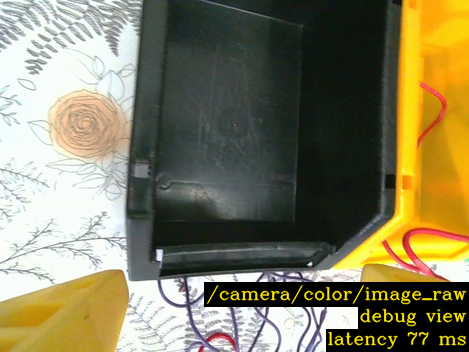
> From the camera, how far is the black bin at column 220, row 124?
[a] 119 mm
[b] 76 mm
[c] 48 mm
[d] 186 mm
[d] 186 mm
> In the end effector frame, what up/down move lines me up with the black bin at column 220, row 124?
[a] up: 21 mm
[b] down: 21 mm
[a] up: 21 mm
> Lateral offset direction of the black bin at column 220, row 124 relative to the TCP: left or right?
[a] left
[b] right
[a] left
